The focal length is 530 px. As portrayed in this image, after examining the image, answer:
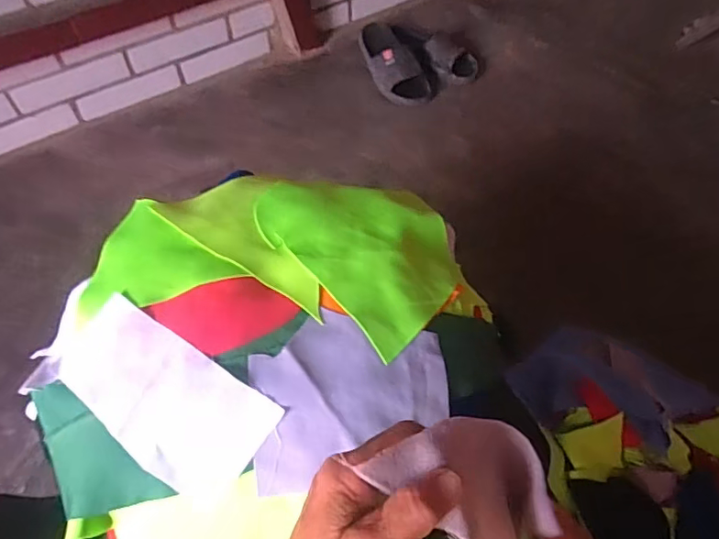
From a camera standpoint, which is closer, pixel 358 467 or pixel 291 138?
pixel 358 467

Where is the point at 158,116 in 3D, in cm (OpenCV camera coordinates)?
(-44.9, -34.1, 117.4)

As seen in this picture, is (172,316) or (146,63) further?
(146,63)

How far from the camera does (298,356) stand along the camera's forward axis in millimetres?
371

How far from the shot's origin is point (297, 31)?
1.292 meters

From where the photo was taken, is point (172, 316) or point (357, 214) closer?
point (172, 316)

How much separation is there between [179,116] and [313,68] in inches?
14.02

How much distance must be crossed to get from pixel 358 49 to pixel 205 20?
37.1 cm

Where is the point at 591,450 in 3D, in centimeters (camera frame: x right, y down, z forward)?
(33.4, 26.0, 75.6)

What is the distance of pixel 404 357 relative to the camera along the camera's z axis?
385 millimetres

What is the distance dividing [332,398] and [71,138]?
40.42 inches

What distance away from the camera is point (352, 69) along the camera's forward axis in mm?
1302

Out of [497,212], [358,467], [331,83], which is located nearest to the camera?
[358,467]

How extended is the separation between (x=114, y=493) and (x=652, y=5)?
1703mm

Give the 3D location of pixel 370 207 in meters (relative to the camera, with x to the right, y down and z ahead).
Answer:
(0.010, -0.055, 0.466)

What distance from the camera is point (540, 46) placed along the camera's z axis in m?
1.460

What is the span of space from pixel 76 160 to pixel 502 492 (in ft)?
3.725

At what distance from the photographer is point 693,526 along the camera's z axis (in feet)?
2.400

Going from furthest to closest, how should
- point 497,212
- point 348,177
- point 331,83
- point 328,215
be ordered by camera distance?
point 331,83 > point 348,177 > point 497,212 > point 328,215

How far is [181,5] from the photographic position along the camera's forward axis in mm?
1102

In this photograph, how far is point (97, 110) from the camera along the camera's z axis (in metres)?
1.122

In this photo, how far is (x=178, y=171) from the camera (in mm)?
1172

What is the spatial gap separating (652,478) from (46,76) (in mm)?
1256
